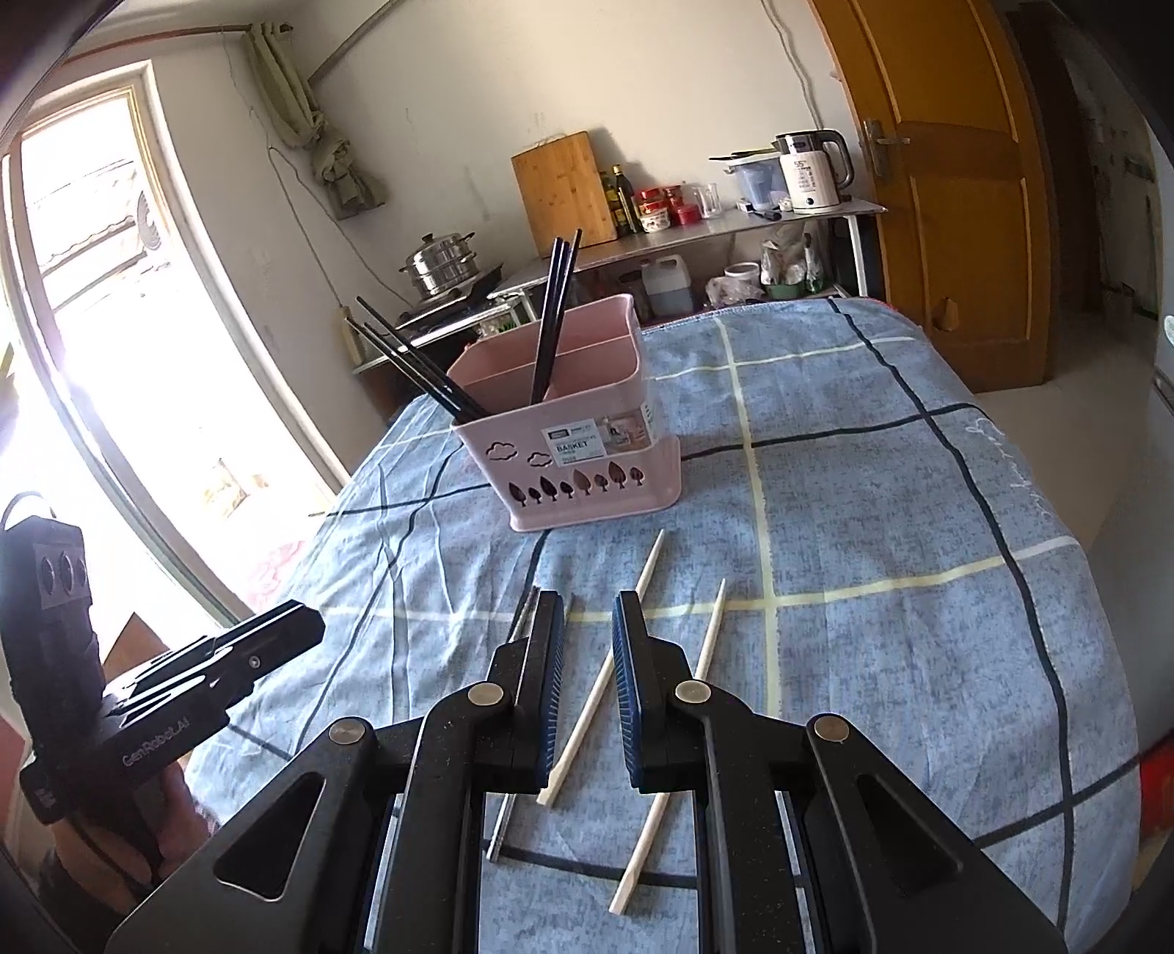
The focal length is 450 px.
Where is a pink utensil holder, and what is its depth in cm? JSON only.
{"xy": [593, 452], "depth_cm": 32.0}
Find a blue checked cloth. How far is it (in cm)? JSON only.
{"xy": [910, 591], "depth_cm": 20.3}
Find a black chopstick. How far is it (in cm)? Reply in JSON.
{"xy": [409, 352], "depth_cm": 31.7}
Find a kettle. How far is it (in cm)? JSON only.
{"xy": [813, 187], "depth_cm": 87.6}
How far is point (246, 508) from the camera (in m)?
3.06
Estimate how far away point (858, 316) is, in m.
0.45
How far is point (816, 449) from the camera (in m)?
0.32
